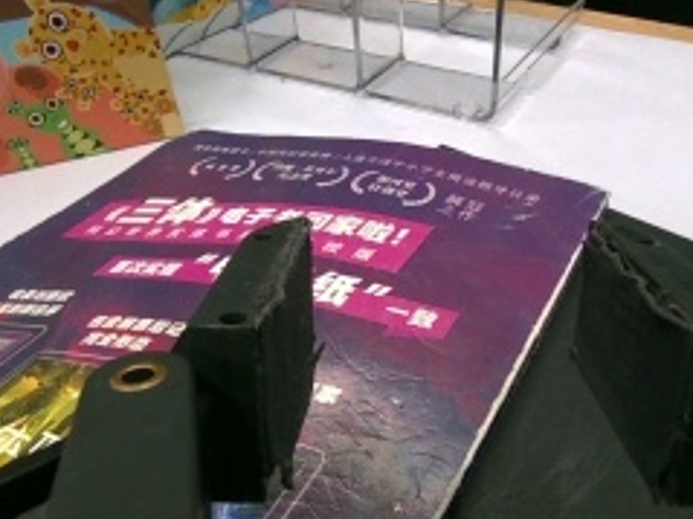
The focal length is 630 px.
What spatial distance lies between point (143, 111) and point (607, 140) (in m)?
0.23

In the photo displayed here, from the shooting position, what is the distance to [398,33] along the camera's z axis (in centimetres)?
39.5

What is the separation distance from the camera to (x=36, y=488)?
0.235ft

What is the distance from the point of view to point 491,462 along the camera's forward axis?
135 mm

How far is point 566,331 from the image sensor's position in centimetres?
16.1

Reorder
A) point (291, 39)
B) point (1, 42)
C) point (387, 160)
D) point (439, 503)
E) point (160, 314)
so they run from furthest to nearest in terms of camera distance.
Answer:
point (291, 39), point (1, 42), point (387, 160), point (160, 314), point (439, 503)

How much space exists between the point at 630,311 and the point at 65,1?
28.8 centimetres

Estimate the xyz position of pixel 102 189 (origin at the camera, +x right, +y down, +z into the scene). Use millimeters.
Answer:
(-94, -27, 252)

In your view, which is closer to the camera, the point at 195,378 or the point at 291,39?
the point at 195,378

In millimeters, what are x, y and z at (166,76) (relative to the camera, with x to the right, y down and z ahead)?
(-88, -90, 316)

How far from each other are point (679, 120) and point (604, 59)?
0.08 metres

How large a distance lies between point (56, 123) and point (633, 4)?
5.176ft

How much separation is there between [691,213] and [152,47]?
25.6 centimetres

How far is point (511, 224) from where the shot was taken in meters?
0.18

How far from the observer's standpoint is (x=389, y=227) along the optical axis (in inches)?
7.39

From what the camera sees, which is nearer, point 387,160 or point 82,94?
point 387,160

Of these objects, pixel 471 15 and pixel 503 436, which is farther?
pixel 471 15

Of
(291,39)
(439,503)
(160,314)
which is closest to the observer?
(439,503)

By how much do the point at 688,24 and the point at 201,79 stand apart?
147.6 cm

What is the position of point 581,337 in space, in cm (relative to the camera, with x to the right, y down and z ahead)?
(4.0, 1.3, 10.6)

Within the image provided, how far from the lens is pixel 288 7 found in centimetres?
44.6

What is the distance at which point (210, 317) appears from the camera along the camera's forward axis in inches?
3.00

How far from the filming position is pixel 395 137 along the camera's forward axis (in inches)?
12.37
